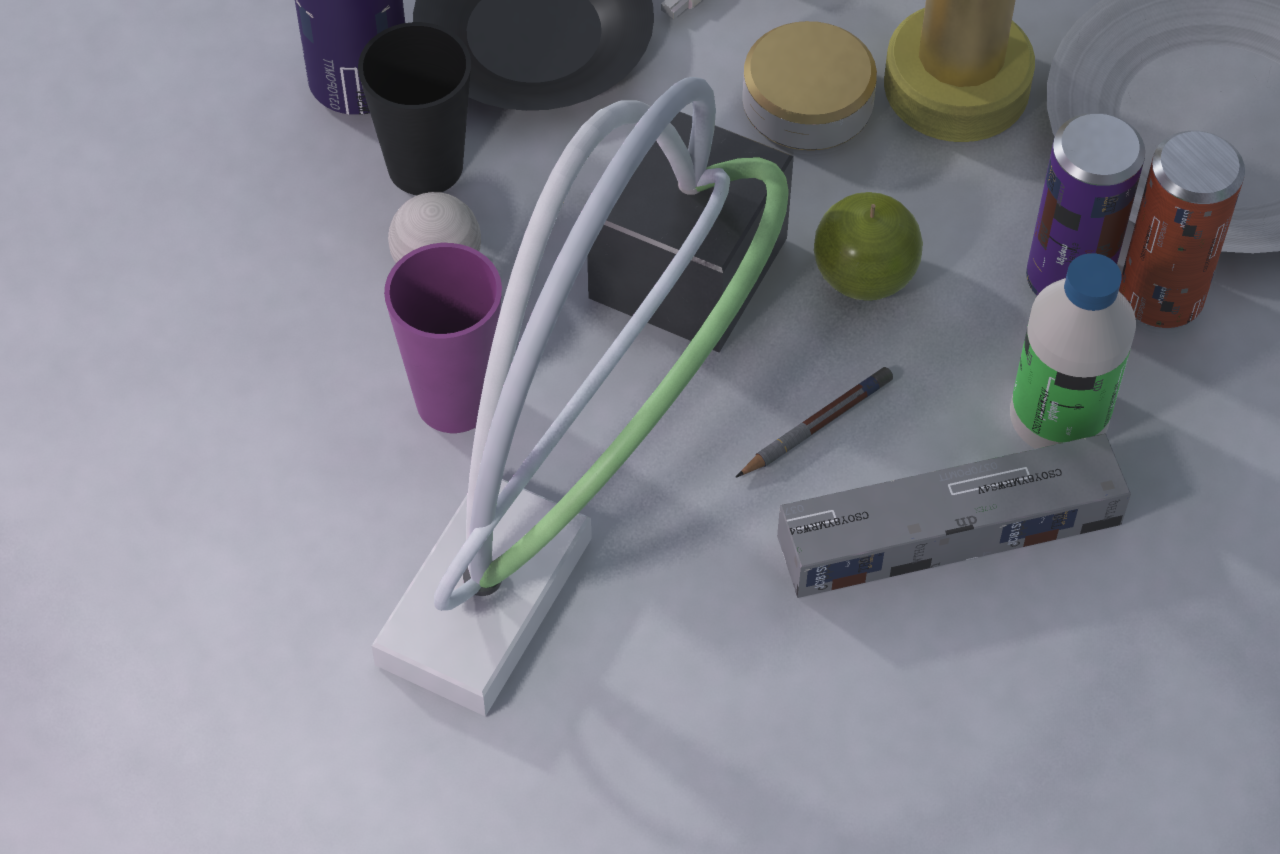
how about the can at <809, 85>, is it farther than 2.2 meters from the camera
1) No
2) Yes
1) No
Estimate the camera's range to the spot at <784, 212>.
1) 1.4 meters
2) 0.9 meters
1) 1.4 meters
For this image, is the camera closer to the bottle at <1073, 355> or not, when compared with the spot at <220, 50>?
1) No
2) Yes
2) Yes
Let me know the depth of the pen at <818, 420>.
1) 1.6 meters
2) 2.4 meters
1) 1.6 meters
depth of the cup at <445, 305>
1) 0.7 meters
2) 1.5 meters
2) 1.5 meters
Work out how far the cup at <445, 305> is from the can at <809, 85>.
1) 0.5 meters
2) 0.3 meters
2) 0.3 meters
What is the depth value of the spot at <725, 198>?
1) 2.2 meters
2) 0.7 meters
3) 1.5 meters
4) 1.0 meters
3) 1.5 meters
